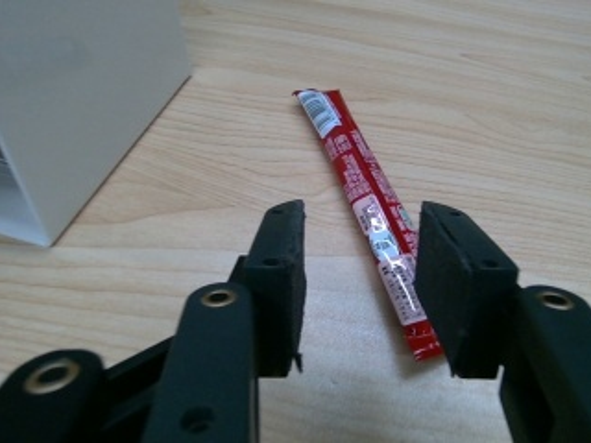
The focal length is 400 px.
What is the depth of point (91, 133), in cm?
16.4
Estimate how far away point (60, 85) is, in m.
0.143
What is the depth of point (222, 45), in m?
0.251
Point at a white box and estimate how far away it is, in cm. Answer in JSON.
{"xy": [56, 83], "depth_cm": 14.2}
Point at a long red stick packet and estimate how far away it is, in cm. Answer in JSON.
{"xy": [353, 157], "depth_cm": 17.9}
